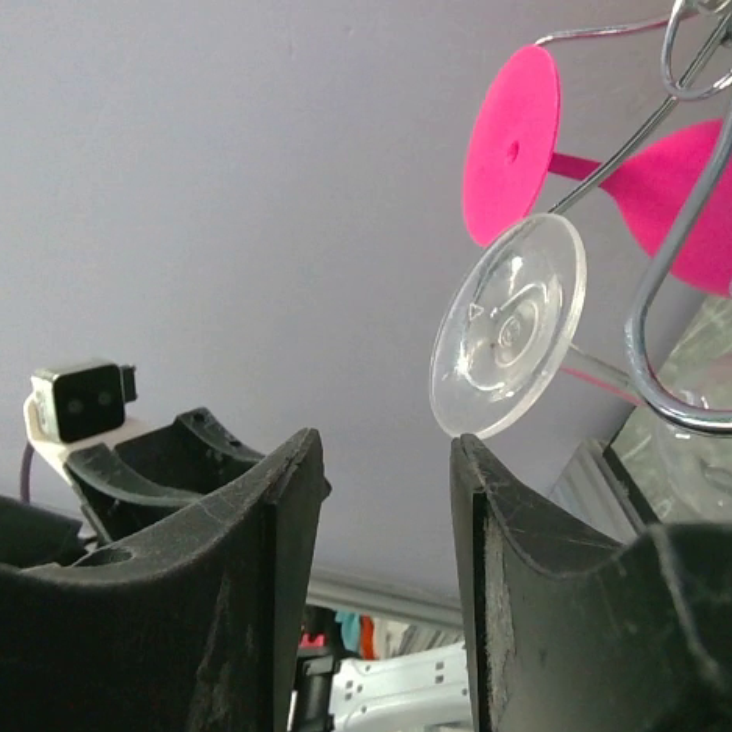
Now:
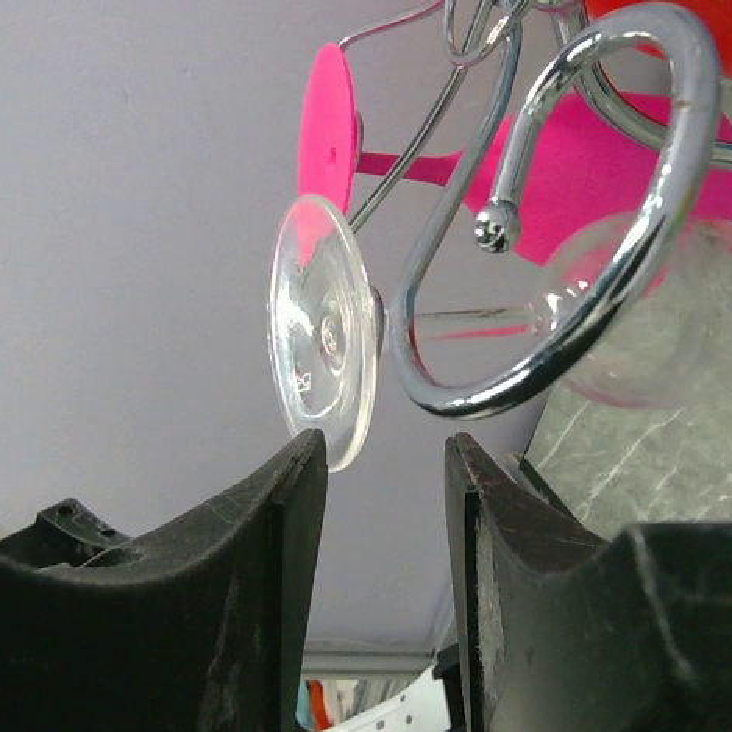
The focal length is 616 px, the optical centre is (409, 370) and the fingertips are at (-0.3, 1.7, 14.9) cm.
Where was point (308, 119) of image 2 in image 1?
[491, 108]
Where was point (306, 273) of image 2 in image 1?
[507, 277]
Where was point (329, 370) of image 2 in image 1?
[494, 361]
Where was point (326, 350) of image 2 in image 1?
[500, 345]
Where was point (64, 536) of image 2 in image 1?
[197, 440]
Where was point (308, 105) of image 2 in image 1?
[493, 95]
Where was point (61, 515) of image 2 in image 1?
[195, 421]
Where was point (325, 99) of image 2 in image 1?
[514, 94]
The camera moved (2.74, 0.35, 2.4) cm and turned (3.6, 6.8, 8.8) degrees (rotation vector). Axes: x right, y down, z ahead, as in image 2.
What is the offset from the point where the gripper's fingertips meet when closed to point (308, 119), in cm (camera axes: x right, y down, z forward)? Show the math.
Same point in image 1: (491, 108)
Lens distortion: small
Without the rotation = (491, 108) rotated by (-3.6, -6.8, -8.8) degrees = (380, 150)
Shift in x = 380 − 308 = 72 px
Pixels from centre = 380 − 409 = -29 px
Depth = (focal length × move right − pixels from centre × move ahead) ÷ shift = (616 × 2.74 − (-29) × 2.4) ÷ 72 = (1687.84 − (-69.6)) ÷ 72 = 1757.44 ÷ 72 = 24.4 cm
Right of the camera = (x − centre x) × depth ÷ focal length = (308 − 409) × 24.4 ÷ 616 = -4.0 cm
Down from the camera = (y − centre y) × depth ÷ focal length = (119 − 370) × 24.4 ÷ 616 = -9.9 cm
Offset = (right, down, depth) − fingertips = (-4.0, -9.9, 24.4) − (-0.3, 1.7, 14.9) = (-3.7, -11.6, 9.5) cm
Would the fingertips close on that exact spot? no
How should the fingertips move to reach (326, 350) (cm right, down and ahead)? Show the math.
Same point in image 1: (500, 345)
Lens distortion: small
Without the rotation = (500, 345) rotated by (-3.6, -6.8, -8.8) degrees = (425, 376)
Shift in x = 425 − 326 = 99 px
Pixels from centre = 425 − 409 = 16 px
Depth = (focal length × move right − pixels from centre × move ahead) ÷ shift = (616 × 2.74 − 16 × 2.4) ÷ 99 = (1687.84 − 38.4) ÷ 99 = 1649.44 ÷ 99 = 16.7 cm
Right of the camera = (x − centre x) × depth ÷ focal length = (326 − 409) × 16.7 ÷ 616 = -2.3 cm
Down from the camera = (y − centre y) × depth ÷ focal length = (350 − 370) × 16.7 ÷ 616 = -0.5 cm
Offset = (right, down, depth) − fingertips = (-2.3, -0.5, 16.7) − (-0.3, 1.7, 14.9) = (-2.0, -2.2, 1.8) cm
Would the fingertips close on that exact spot? no
